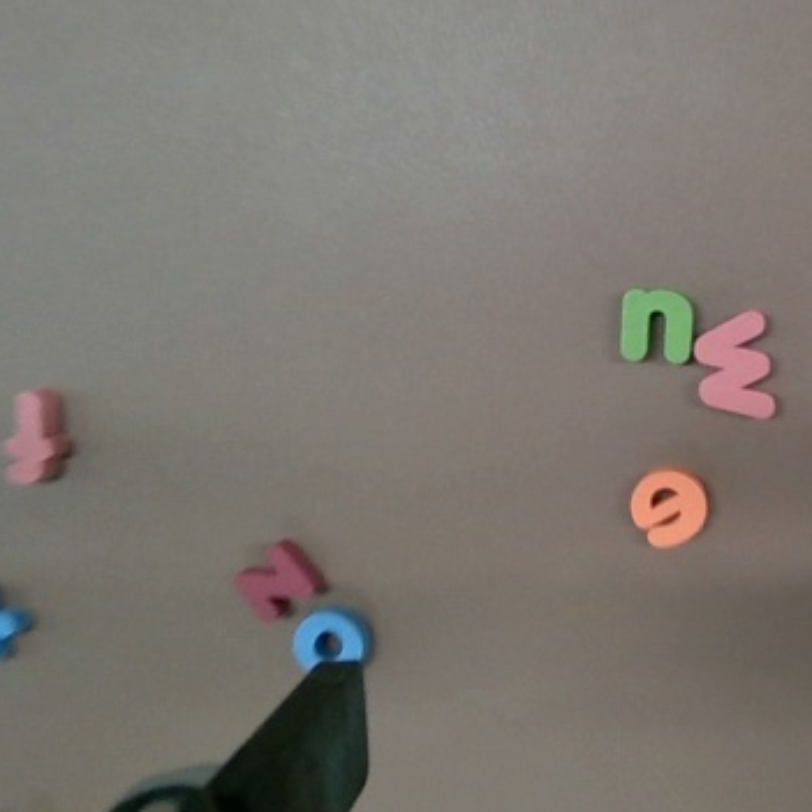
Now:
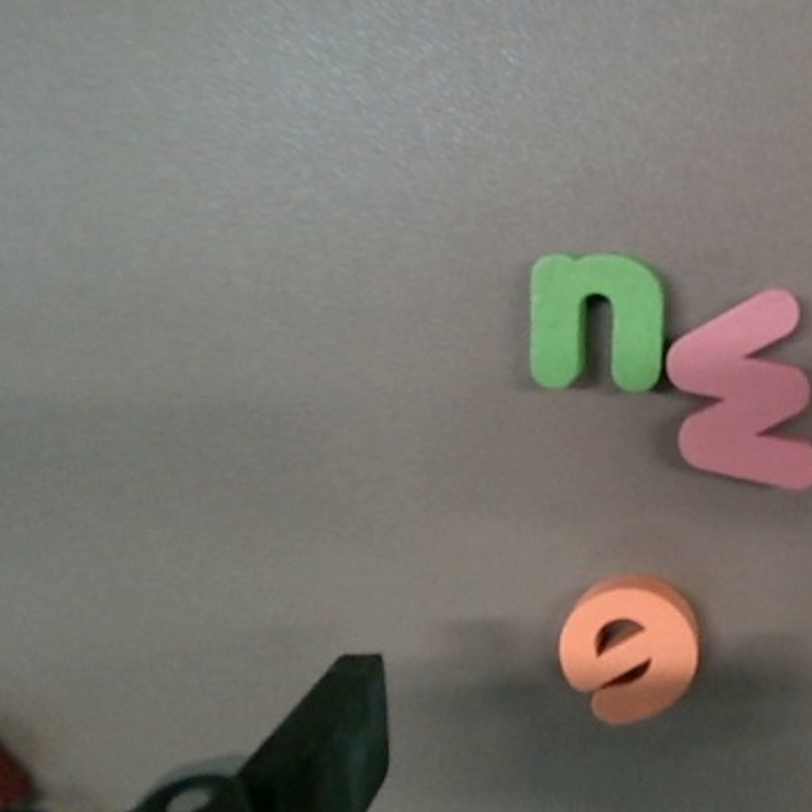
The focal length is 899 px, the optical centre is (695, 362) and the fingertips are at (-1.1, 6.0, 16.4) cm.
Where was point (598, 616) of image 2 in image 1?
[652, 486]
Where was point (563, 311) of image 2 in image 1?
[639, 320]
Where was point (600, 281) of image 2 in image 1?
[659, 304]
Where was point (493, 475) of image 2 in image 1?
[595, 408]
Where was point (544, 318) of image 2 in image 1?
[629, 323]
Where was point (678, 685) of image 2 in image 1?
[695, 526]
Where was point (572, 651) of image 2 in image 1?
[637, 505]
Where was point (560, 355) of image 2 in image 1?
[636, 344]
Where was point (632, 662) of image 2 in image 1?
[671, 512]
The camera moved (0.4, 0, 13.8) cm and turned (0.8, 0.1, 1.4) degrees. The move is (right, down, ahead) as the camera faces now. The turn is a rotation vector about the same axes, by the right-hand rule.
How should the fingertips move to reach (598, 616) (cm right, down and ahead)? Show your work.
Same point in image 1: (652, 486)
Lens distortion: small
Corrected for the turn = (652, 486) rotated by (-0.8, -0.1, -1.4) degrees = (654, 500)
Parallax in y = 500 - 616 = -116 px
Pixels from centre = 500 - 362 = 138 px
Depth = (focal length × move down - pixels from centre × move ahead) / parallax = (899 × 0 - 138 × 13.8) / (-116) = (0 - 1904.4) / (-116) = -1904.4 / (-116) = 16.4 cm
Right of the camera = (x - centre x) × depth / focal length = (598 - 695) × 16.4 / 899 = -1.8 cm
Down from the camera = (y - centre y) × depth / focal length = (616 - 362) × 16.4 / 899 = 4.6 cm
From the fingertips = (right, down, depth) - fingertips = (-1.8, 4.6, 16.4) - (-1.1, 6.0, 16.4) = (-0.7, -1.4, 0.0) cm
Between the fingers? maybe
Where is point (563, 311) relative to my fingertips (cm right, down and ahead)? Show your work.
Same point in image 1: (639, 320)
Lens distortion: small
Corrected for the turn = (639, 320) rotated by (-0.8, -0.1, -1.4) degrees = (637, 334)
Parallax in x = 637 - 563 = 74 px
Pixels from centre = 637 - 695 = -58 px
Depth = (focal length × move right - pixels from centre × move ahead) / parallax = (899 × 0.4 - (-58) × 13.8) / 74 = (359.6 - (-800.4)) / 74 = 1160 / 74 = 15.7 cm
Right of the camera = (x - centre x) × depth / focal length = (563 - 695) × 15.7 / 899 = -2.3 cm
Down from the camera = (y - centre y) × depth / focal length = (311 - 362) × 15.7 / 899 = -0.9 cm
From the fingertips = (right, down, depth) - fingertips = (-2.3, -0.9, 15.7) - (-1.1, 6.0, 16.4) = (-1.2, -6.9, -0.7) cm
Between the fingers? no
